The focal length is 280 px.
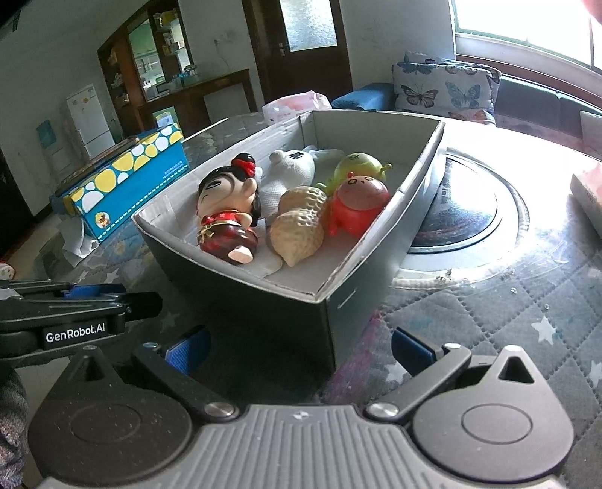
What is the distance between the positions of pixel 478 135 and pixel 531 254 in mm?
330

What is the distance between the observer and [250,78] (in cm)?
214.4

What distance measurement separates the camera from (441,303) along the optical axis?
0.175 m

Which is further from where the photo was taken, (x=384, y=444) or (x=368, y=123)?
(x=368, y=123)

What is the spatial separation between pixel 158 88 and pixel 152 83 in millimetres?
153

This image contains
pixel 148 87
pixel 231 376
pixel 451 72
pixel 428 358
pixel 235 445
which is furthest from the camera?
pixel 148 87

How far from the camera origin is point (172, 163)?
0.420 metres

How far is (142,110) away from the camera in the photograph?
211.1 cm

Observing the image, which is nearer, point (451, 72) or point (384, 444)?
point (384, 444)

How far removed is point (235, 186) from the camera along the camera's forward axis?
20.4cm

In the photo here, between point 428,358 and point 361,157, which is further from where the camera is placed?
point 361,157

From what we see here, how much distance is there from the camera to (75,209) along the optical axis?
0.919 feet

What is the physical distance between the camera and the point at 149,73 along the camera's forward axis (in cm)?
306.3

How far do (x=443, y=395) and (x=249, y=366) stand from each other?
0.134m

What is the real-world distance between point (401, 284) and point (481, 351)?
0.077 meters

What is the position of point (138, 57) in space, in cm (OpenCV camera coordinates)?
(-239.8, -298.1, 279.1)

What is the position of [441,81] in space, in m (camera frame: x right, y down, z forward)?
(0.784, -0.985, 1.174)

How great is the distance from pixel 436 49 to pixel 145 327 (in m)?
2.061

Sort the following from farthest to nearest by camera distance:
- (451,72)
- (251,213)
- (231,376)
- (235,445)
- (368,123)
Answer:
(451,72), (368,123), (251,213), (231,376), (235,445)

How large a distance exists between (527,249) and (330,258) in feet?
0.604

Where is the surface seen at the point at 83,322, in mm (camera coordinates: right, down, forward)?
(-101, 29, 98)

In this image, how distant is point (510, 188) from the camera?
26.7 centimetres

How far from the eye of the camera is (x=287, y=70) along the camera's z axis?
2107 millimetres
